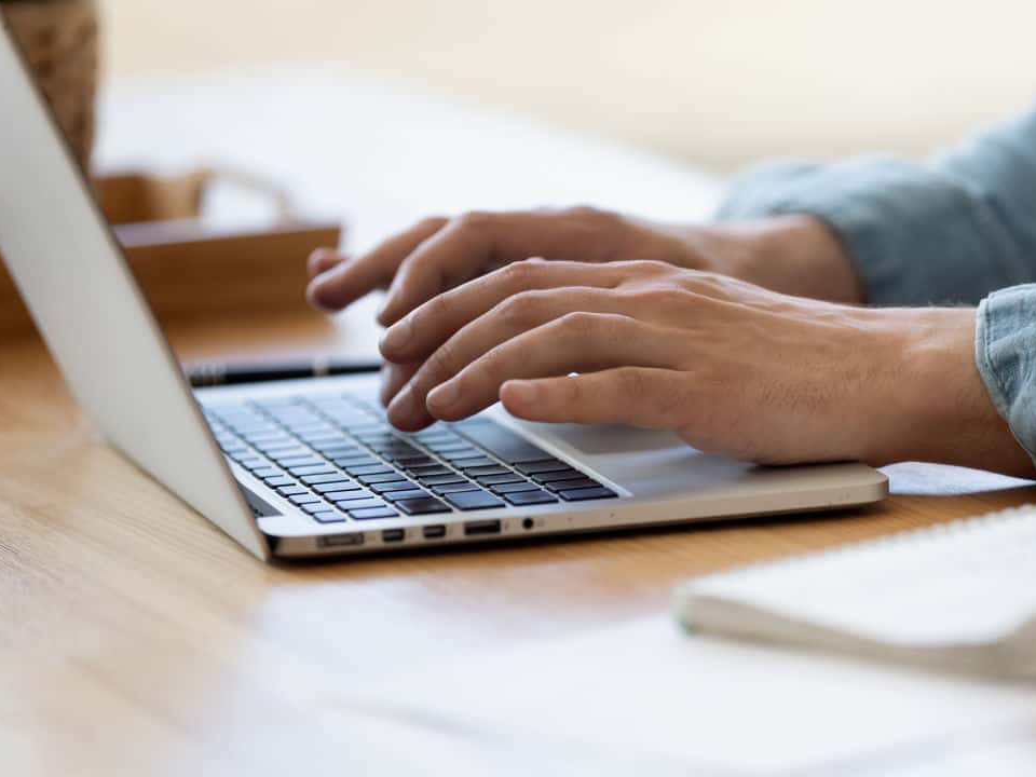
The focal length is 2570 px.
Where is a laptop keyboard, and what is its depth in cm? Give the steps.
Pixel: (390, 461)
Endpoints: (212, 432), (613, 494)
Apparent size = √((613 - 212)² + (494 - 432)²) = 406 px
Physical size ≈ 14.5 cm
Distance = focal length × physical size / apparent size = 2570 × 14.5 / 406 = 91.8 cm
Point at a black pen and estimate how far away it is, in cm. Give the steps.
Pixel: (273, 369)
Endpoints: (183, 370), (381, 364)
Apparent size = √((381 - 183)² + (370 - 364)²) = 198 px
Physical size ≈ 8.4 cm
Distance = focal length × physical size / apparent size = 2570 × 8.4 / 198 = 109.0 cm
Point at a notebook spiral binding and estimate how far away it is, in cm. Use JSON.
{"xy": [928, 532], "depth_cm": 78.3}
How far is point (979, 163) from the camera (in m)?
1.25
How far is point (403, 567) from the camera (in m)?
0.83
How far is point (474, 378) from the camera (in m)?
0.89
